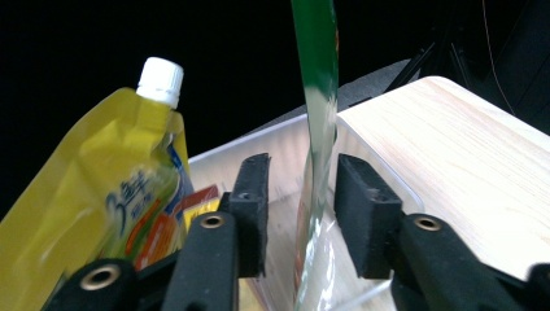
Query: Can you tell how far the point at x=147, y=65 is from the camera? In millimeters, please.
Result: Around 146 millimetres
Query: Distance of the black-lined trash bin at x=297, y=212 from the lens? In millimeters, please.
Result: Not in this picture
